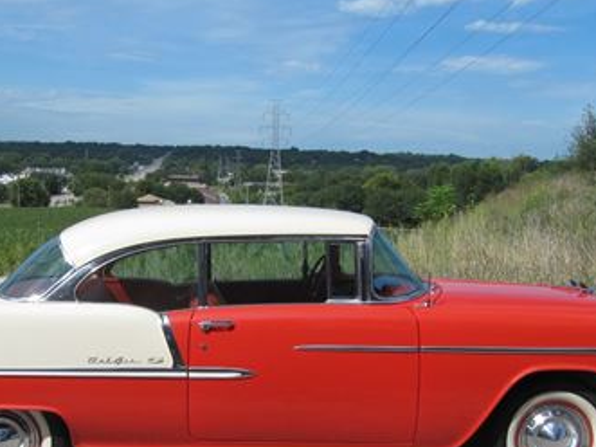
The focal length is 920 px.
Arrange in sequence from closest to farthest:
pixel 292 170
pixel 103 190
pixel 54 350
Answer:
1. pixel 54 350
2. pixel 292 170
3. pixel 103 190

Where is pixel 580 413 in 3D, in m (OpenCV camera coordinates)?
(1.37, 0.93, 4.50)

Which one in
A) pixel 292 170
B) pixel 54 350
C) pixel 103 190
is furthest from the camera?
pixel 103 190

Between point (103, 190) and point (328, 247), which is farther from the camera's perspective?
point (103, 190)

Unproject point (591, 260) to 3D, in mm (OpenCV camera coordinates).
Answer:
(3489, 449, 11135)

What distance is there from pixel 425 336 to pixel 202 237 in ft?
3.80

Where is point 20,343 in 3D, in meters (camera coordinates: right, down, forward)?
(-1.28, 0.55, 4.16)

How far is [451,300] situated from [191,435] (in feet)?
4.73

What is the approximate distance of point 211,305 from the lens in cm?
438

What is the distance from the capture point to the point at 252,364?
418cm

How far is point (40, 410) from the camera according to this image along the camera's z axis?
4.18 meters

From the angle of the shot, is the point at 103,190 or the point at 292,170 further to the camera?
the point at 103,190

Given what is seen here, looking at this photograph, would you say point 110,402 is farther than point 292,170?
No

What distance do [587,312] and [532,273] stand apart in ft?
21.9

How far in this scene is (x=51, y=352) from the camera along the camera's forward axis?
13.7 ft

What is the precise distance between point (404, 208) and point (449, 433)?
2647cm

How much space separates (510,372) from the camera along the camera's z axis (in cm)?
433

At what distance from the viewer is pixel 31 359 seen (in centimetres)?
416

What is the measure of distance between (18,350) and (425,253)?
29.9 feet

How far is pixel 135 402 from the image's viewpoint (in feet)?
13.7

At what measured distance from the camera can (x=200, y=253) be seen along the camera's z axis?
4413 mm

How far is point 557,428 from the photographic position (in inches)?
176

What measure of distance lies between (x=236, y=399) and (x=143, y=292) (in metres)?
0.78
